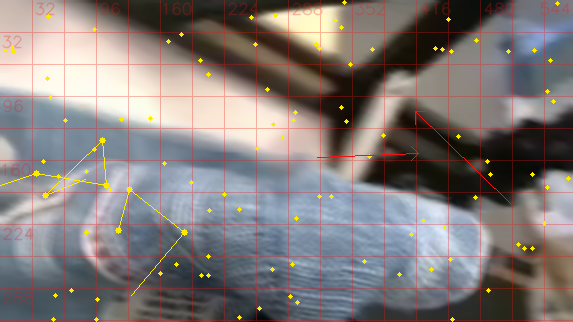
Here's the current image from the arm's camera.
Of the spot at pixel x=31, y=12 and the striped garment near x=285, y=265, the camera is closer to the striped garment near x=285, y=265.
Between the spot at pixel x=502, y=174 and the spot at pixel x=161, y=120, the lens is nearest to the spot at pixel x=161, y=120.
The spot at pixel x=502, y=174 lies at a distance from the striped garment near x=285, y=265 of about 79 cm.
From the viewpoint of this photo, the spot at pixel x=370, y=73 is 67 cm away.
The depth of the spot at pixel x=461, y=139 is 81 cm.
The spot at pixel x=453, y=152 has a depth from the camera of 81 cm.
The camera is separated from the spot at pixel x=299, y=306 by 9 cm.
